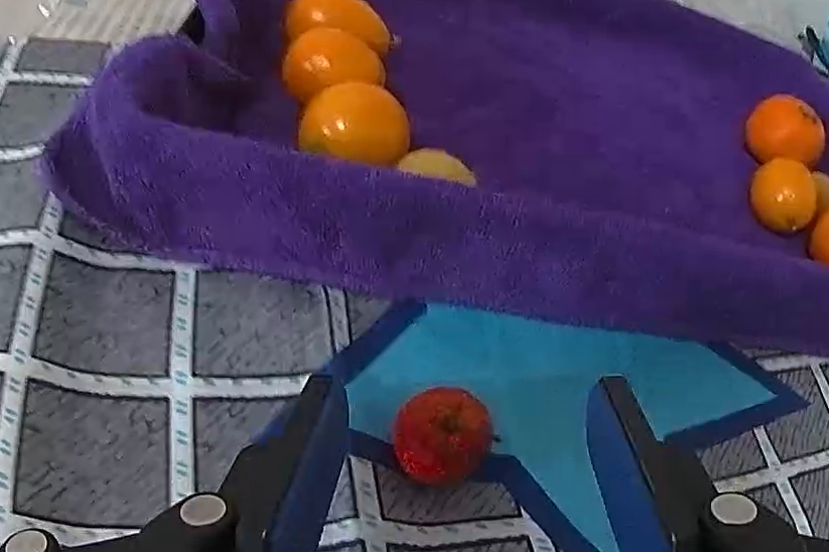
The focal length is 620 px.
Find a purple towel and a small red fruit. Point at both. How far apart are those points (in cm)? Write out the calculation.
Purple towel: pixel (597, 104), depth ≈ 27.5 cm
Small red fruit: pixel (440, 431), depth ≈ 13.0 cm
Difference in the image plane ≈ 12.1 cm
Depth difference = 27.5 − 13.0 = 14.5 cm
Total distance = √(difference in the image plane² + depth difference²) = √(12.1² + 14.5²) = 18.9 cm
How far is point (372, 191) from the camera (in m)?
0.150
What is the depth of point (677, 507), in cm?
7.5
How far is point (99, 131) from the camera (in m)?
0.144
